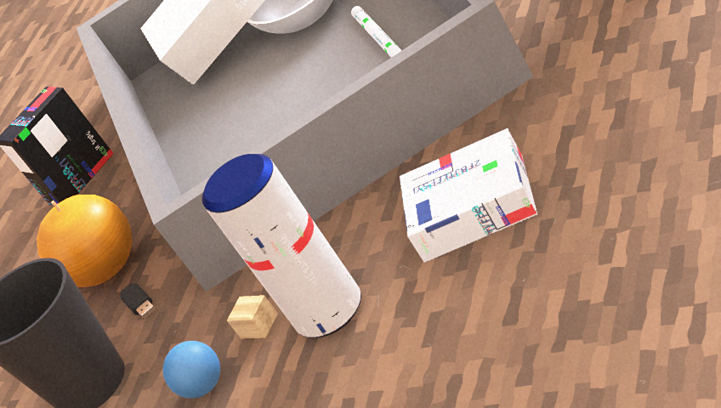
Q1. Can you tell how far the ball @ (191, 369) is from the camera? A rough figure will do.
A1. Around 958 mm.

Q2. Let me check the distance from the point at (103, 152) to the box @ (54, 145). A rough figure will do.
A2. Around 53 mm.

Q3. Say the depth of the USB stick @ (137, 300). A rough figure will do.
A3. Around 1095 mm.

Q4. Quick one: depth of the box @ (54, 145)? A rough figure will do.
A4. Around 1257 mm.

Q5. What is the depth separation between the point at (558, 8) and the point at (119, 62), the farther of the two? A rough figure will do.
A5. Around 251 mm.

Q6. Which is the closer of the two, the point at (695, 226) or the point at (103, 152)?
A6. The point at (695, 226).

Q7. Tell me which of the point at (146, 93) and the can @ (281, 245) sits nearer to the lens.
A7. The can @ (281, 245).

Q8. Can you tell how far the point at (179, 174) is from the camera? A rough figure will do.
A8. Around 1214 mm.

